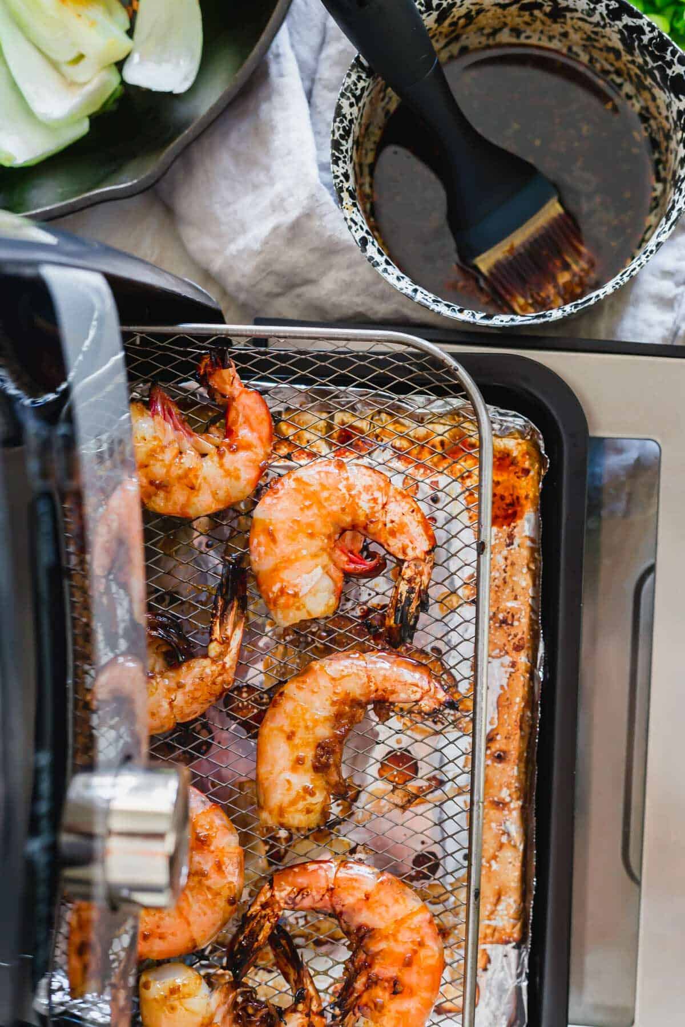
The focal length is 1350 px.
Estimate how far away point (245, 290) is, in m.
0.600
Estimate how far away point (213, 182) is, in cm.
59.3
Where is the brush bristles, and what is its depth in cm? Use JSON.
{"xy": [540, 265], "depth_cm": 57.4}
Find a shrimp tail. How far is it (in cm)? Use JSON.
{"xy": [230, 607], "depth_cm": 53.3}
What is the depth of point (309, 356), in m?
0.553
